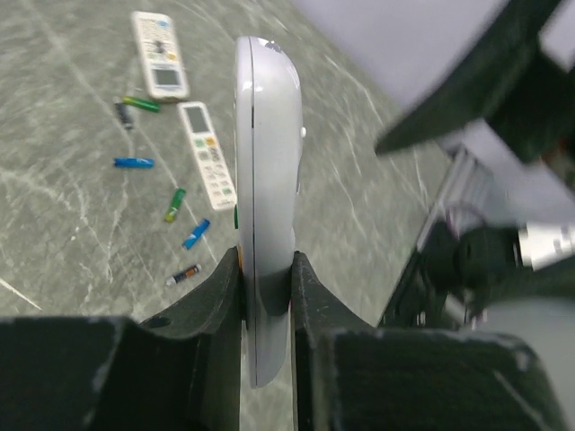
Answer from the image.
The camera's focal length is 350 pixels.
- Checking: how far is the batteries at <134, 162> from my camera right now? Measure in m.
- Around 0.412 m.
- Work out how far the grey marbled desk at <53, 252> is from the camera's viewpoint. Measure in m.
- Around 0.356 m.
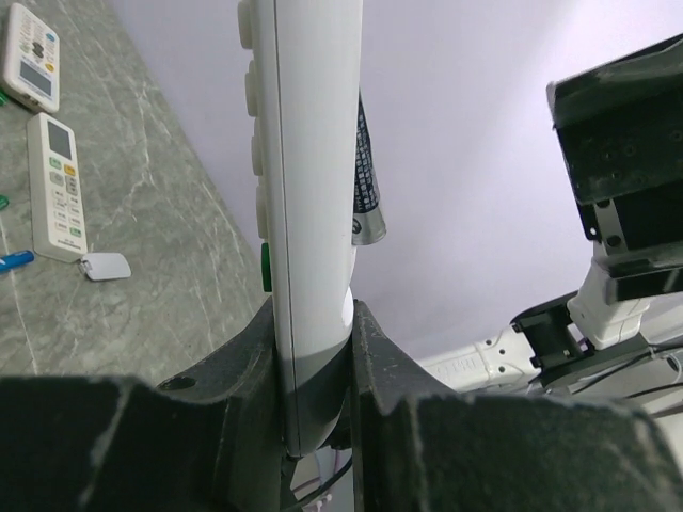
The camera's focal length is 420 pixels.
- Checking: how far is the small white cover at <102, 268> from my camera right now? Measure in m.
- Around 0.396 m.
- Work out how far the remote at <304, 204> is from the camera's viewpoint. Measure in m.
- Around 0.078 m.
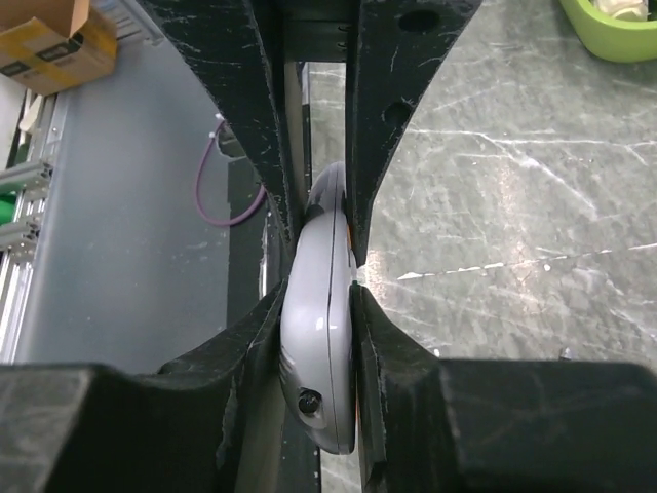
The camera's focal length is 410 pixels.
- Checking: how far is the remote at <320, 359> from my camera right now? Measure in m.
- Around 0.095 m.
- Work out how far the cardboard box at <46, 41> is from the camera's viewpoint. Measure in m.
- Around 0.669 m.
